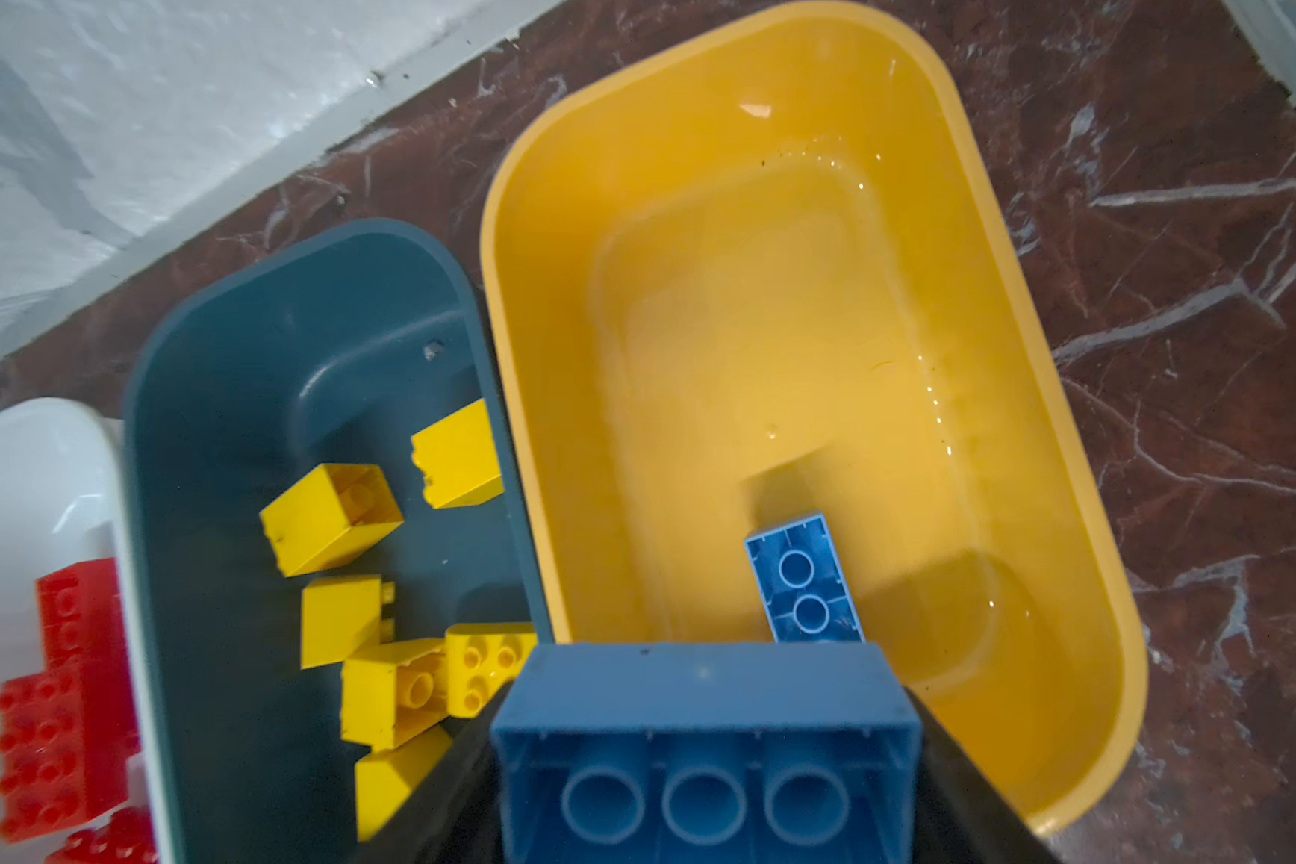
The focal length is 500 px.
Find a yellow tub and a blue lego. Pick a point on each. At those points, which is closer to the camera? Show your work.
Yellow tub: at (769, 336), depth ≈ 22.0 cm
Blue lego: at (808, 604), depth ≈ 18.8 cm
Compare the depths: 18.8 < 22.0
Answer: blue lego
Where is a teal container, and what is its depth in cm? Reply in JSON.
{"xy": [296, 370], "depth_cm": 25.1}
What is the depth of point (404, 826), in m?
0.06
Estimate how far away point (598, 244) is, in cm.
23.1
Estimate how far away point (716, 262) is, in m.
0.23
